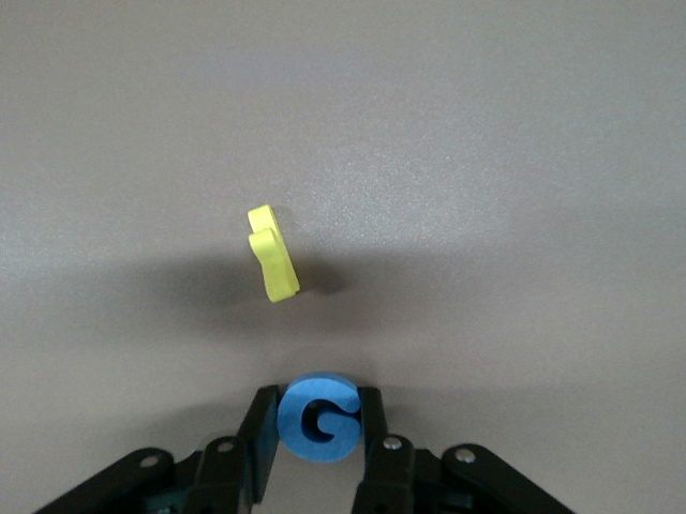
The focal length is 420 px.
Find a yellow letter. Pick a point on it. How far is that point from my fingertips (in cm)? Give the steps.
Where the fingertips would meet: pixel (318, 409), depth ≈ 16.4 cm
Yellow letter: pixel (273, 254), depth ≈ 13.7 cm
Forward = object depth − fingertip depth = 13.7 − 16.4 = -2.7 cm
Right of the fingertips ≈ -1.3 cm
Down from the fingertips ≈ -6.1 cm
Distance = √(forward² + right² + down²) = √((-2.7)² + (-1.3)² + (-6.1)²) = 6.8 cm
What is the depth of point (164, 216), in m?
0.152
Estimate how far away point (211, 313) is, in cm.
15.3
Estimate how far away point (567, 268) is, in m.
0.150
